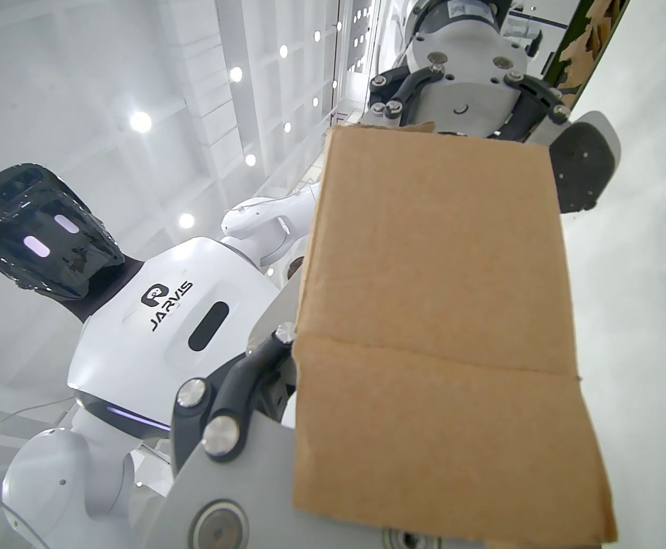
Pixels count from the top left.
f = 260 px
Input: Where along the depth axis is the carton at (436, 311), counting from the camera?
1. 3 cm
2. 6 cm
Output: 2. 6 cm
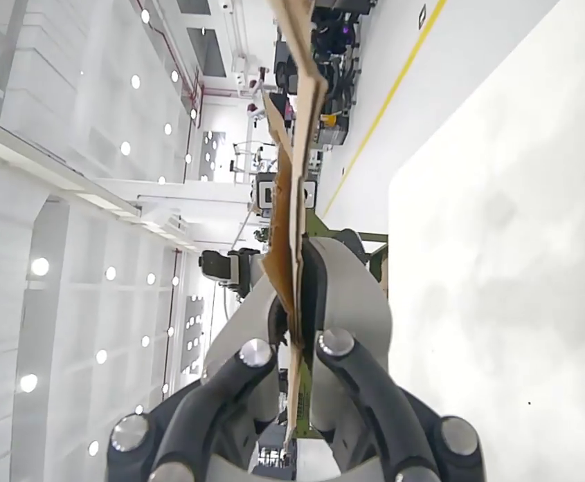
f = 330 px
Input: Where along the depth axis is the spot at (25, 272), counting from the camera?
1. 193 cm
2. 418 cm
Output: 2. 418 cm
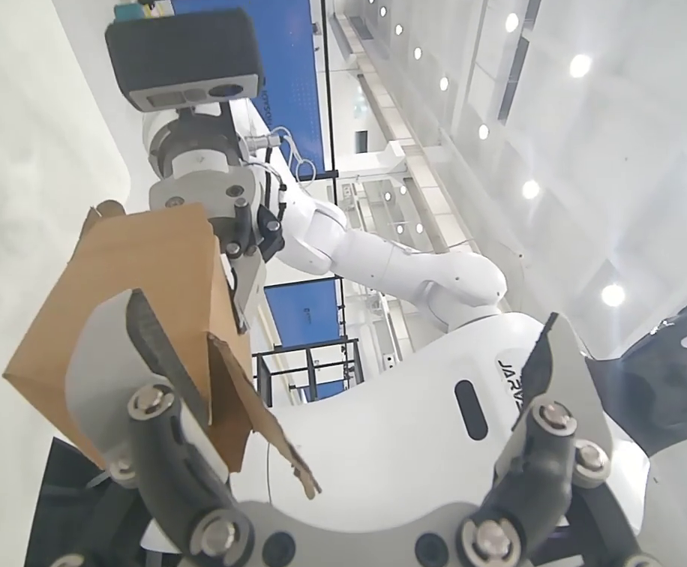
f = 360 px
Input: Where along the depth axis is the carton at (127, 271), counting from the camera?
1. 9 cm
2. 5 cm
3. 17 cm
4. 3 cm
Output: 3. 17 cm
